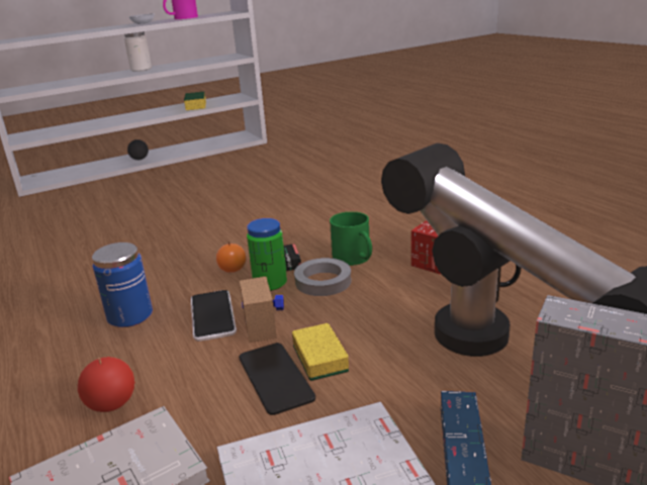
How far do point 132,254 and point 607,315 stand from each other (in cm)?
74.8

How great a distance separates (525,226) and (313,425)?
0.395m

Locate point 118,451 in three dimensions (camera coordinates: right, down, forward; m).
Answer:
(-0.268, 0.274, 0.756)

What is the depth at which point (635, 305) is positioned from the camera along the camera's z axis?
0.712m

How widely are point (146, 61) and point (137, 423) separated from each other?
1407 millimetres

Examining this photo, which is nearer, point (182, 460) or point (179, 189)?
point (182, 460)

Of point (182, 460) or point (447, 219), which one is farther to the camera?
point (447, 219)

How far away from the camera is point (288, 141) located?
2102mm

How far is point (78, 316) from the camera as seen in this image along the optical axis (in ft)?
3.640

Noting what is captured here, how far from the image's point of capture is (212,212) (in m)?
1.544

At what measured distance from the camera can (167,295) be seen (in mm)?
1163

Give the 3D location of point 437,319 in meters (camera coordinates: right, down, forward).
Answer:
(0.185, 0.126, 0.972)

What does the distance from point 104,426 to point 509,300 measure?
28.01 inches

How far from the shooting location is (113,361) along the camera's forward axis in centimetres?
85.3

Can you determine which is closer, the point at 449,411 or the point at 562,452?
the point at 562,452

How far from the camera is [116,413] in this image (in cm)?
85.7

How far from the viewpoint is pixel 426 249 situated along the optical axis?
1.172 metres
